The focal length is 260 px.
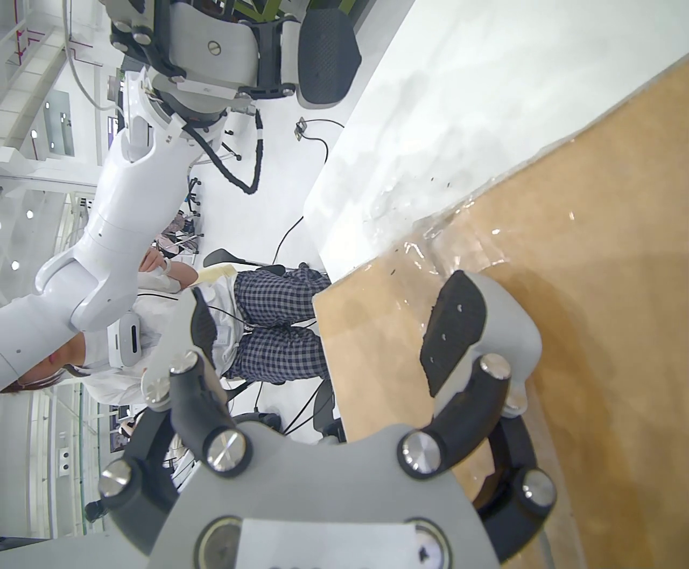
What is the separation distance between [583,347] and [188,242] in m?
4.139

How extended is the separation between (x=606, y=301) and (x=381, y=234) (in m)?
0.295

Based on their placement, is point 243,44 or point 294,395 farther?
point 294,395

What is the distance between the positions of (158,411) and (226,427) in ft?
0.089

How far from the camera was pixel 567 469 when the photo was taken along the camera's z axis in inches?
3.22

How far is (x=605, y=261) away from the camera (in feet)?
0.241

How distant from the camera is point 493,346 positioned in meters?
0.072

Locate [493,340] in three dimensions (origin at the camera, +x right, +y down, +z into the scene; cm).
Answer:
(4.7, 1.9, 7.2)

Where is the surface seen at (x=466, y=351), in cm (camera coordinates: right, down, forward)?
(4.0, 2.3, 7.6)

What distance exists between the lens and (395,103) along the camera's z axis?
12.89 inches

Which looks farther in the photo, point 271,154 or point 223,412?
point 271,154

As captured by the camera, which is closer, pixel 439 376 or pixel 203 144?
pixel 439 376

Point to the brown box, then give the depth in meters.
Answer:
(591, 269), 0.076 meters

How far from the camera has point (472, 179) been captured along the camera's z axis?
256mm

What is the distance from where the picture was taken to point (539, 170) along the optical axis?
0.289 feet

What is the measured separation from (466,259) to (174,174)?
0.958 feet

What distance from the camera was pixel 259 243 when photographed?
2.119 m

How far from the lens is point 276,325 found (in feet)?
2.908
